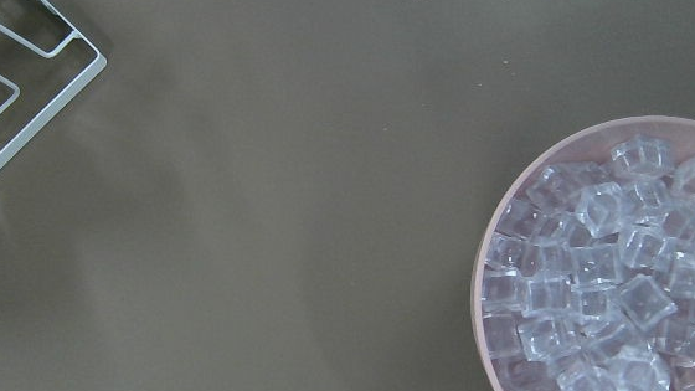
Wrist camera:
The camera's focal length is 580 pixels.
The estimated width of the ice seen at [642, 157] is 3.3 centimeters.
